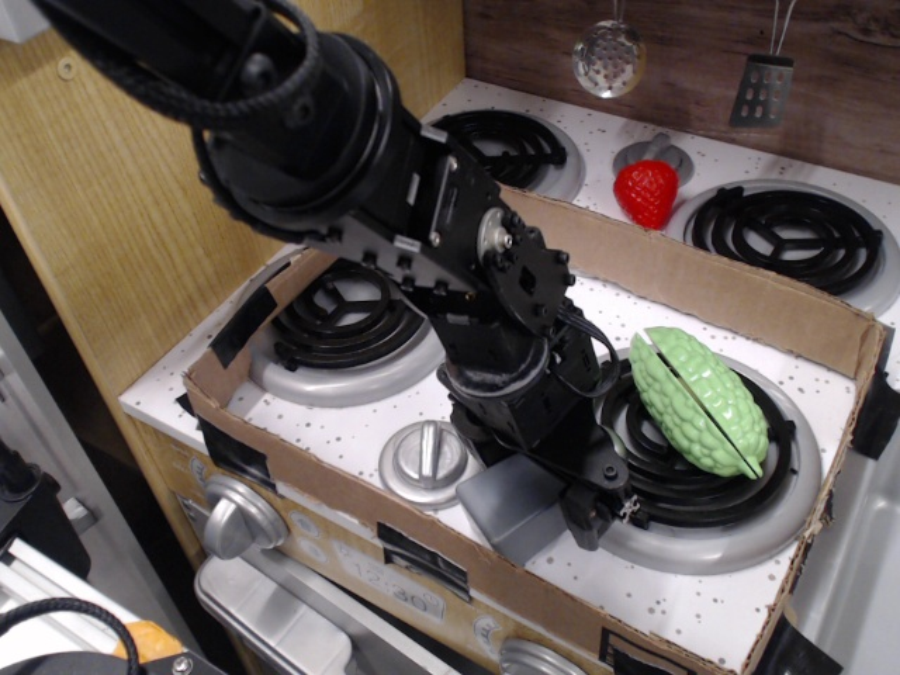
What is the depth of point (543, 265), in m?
0.289
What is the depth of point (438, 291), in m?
0.298
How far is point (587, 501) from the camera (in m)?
0.335
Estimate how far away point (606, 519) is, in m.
0.374
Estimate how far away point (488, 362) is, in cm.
30.3
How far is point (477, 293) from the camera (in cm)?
29.2
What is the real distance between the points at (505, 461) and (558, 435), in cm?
7.2
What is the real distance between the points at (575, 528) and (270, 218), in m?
0.219
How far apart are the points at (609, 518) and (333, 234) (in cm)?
21.0
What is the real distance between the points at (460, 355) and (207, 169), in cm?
12.2
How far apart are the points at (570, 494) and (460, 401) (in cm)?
6.9
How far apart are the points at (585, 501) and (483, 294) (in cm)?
10.0
